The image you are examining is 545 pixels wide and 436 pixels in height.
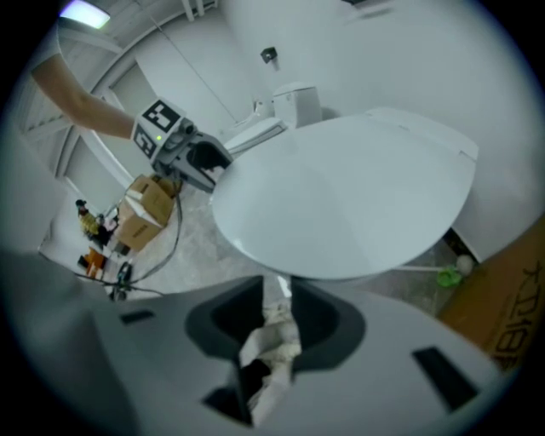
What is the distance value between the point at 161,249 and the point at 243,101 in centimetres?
260.1

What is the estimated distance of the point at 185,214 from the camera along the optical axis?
142.2 cm

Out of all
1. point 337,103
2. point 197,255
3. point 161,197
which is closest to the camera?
point 337,103

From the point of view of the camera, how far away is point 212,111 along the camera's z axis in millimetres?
1776

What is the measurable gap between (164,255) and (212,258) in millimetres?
754

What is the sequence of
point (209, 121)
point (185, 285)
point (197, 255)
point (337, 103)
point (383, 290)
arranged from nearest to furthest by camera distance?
point (383, 290), point (337, 103), point (185, 285), point (197, 255), point (209, 121)

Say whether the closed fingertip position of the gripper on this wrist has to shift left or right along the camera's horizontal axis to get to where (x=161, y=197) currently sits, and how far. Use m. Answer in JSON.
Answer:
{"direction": "left", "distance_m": 1.701}

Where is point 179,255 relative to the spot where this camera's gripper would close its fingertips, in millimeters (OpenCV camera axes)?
(-887, 335, 888)

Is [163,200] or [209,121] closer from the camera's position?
[163,200]

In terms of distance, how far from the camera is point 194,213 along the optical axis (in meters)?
1.34

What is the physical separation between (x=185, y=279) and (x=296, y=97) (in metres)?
1.46

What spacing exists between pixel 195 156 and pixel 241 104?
8.090 feet

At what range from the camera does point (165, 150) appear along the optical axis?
0.551 feet

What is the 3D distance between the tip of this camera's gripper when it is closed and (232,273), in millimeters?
726

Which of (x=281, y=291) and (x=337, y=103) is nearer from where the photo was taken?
(x=281, y=291)

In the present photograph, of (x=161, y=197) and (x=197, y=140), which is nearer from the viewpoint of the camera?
(x=197, y=140)

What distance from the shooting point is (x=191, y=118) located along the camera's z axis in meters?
1.72

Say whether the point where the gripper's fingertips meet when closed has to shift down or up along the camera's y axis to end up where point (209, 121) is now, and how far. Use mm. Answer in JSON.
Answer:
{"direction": "up", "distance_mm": 1708}

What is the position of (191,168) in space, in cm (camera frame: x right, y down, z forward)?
(-14.8, -7.9, 19.5)

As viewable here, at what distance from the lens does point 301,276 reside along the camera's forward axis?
9.7 cm

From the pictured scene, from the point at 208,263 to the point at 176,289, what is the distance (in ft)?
1.22

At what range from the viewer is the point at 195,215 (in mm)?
1295

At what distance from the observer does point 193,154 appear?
0.22 meters

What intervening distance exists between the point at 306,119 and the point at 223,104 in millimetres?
2006

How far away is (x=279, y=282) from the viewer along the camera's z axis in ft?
1.95

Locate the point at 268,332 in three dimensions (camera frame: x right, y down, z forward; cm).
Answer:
(-3.0, 51.5, 43.5)

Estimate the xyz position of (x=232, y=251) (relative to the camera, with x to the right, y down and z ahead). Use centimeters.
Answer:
(-28.7, 25.8, 81.6)
